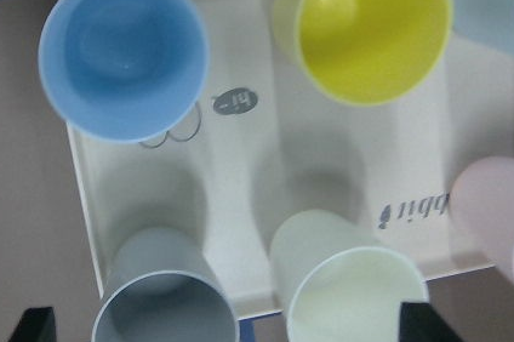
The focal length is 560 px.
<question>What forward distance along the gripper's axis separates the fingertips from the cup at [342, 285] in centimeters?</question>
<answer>19.1</answer>
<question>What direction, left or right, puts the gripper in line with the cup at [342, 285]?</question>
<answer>right</answer>
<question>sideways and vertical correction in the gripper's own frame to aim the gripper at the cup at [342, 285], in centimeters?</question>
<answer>8.9 to the right, 7.3 down</answer>
